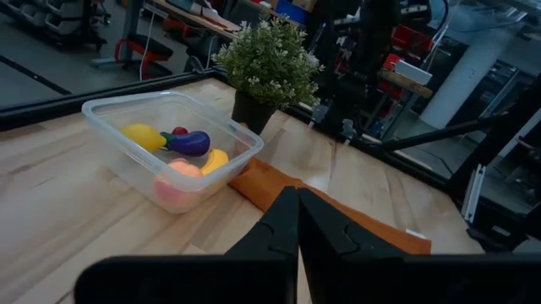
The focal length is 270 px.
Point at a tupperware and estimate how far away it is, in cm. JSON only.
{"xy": [119, 146], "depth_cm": 26.7}
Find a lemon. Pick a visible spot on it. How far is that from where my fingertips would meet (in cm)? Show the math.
Where the fingertips would meet: pixel (297, 203), depth ≈ 11.0 cm
Lemon: pixel (142, 137), depth ≈ 33.4 cm
Forward = object depth − fingertip depth = 33.4 − 11.0 = 22.4 cm
Right of the fingertips ≈ -16.9 cm
Down from the fingertips ≈ -4.1 cm
Total distance = √(forward² + right² + down²) = √(22.4² + (-16.9)² + (-4.1)²) = 28.4 cm
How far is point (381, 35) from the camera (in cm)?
54.5
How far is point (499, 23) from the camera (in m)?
4.09
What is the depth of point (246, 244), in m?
0.06
